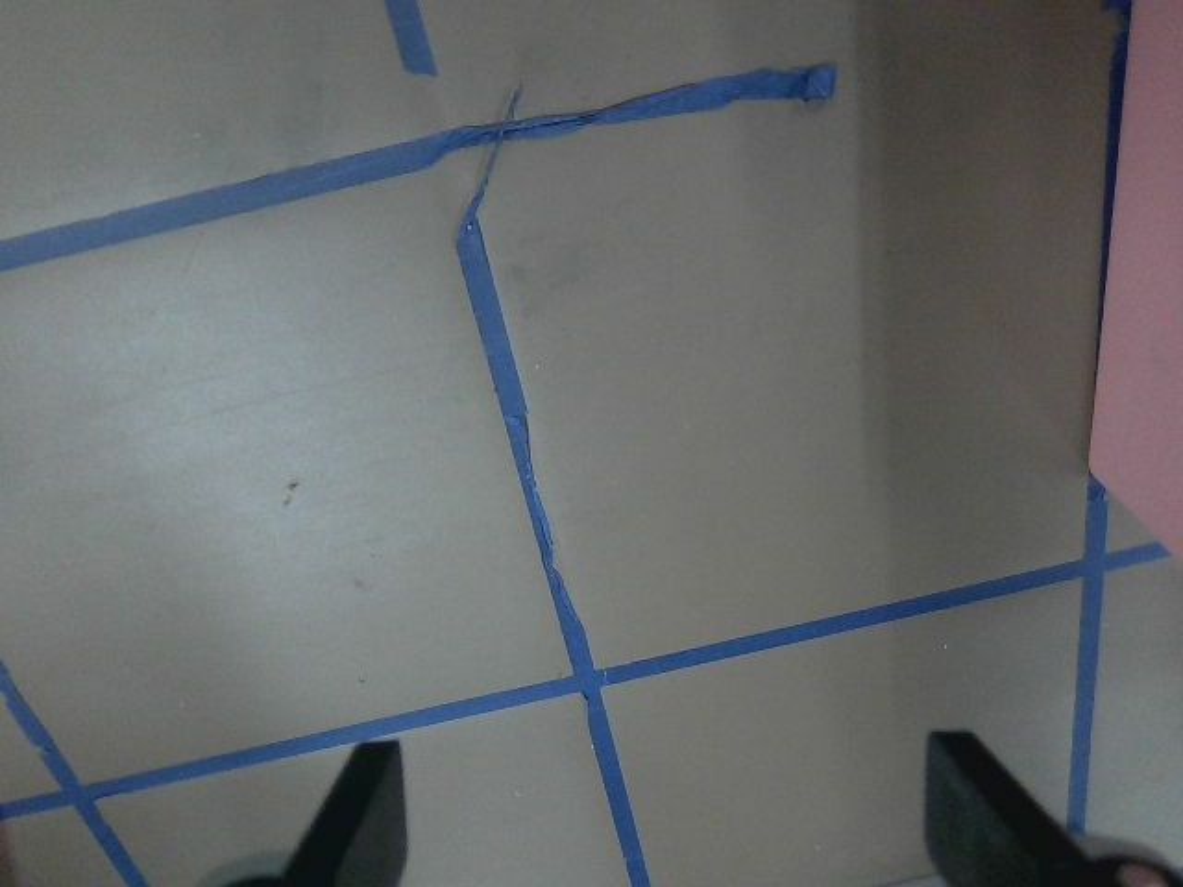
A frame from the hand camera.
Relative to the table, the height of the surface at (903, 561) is 0.0 centimeters.
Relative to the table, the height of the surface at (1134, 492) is 3.4 centimeters.
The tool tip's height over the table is 18.8 centimeters.
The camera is 30.8 centimeters above the table.
